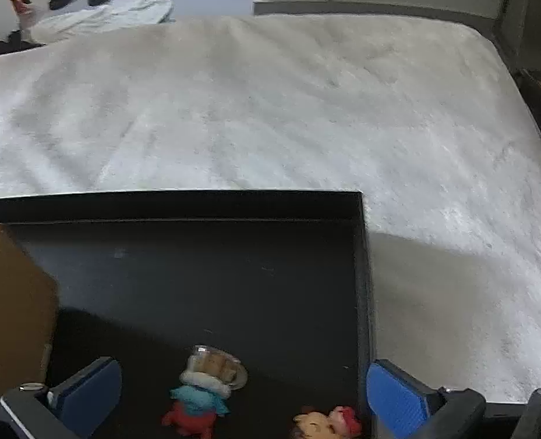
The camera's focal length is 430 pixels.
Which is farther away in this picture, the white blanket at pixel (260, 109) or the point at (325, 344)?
The white blanket at pixel (260, 109)

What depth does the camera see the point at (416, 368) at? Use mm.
264 millimeters

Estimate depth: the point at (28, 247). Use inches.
13.5 inches

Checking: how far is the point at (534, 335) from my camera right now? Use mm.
264 millimeters

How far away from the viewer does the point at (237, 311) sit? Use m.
0.298 meters

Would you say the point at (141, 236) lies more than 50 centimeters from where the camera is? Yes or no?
No

